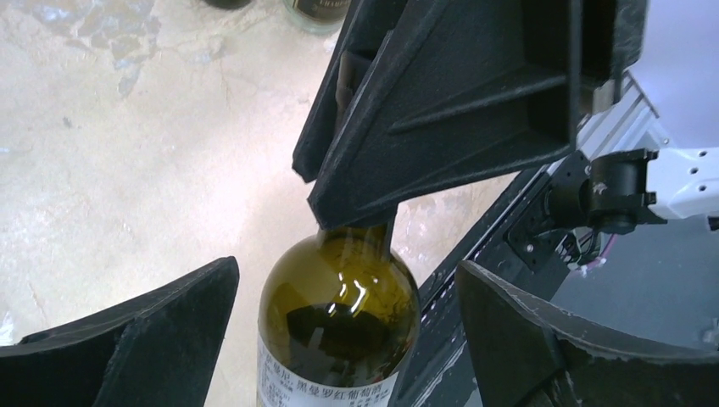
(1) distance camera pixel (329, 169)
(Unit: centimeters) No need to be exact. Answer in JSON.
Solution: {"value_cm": 11}
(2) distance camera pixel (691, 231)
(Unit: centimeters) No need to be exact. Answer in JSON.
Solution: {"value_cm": 62}
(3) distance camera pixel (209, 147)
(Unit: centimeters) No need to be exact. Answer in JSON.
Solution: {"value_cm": 38}
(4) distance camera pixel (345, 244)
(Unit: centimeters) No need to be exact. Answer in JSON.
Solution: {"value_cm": 14}
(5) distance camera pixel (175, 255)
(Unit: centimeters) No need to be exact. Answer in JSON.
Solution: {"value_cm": 36}
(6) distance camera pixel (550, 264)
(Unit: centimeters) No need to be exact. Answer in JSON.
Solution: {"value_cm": 50}
